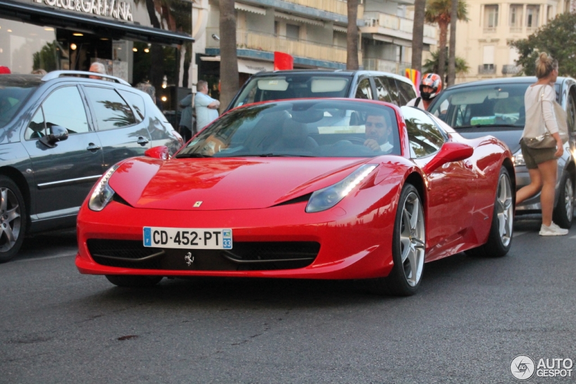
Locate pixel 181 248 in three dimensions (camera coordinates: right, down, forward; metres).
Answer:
(-0.58, 0.30, 5.06)

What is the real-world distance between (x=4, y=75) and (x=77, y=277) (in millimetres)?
3246

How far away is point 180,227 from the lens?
199 inches

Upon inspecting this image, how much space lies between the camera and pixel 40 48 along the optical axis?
797 inches

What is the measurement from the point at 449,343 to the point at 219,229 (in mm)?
1389

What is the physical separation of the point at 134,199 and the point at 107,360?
157cm

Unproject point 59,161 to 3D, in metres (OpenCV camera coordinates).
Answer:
(-2.02, -0.27, 8.29)

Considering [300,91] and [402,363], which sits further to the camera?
[300,91]

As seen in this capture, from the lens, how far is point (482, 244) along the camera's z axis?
24.6ft

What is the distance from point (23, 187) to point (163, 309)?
326 cm

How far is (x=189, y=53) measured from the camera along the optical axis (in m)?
29.2

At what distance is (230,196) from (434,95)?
25.8 ft

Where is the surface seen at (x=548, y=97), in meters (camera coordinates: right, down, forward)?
(2.71, -0.98, 9.73)

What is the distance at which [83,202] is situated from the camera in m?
5.60

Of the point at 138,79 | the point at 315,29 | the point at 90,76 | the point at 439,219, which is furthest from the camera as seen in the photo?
the point at 315,29

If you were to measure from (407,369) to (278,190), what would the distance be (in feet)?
5.42

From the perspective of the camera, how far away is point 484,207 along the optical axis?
286 inches

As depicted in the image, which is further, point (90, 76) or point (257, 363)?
point (90, 76)

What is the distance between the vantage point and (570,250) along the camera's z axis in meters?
8.38

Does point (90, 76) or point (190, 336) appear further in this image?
point (90, 76)

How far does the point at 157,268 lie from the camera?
5188 mm

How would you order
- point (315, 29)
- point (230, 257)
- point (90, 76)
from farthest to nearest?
1. point (315, 29)
2. point (90, 76)
3. point (230, 257)

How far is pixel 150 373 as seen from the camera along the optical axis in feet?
12.3
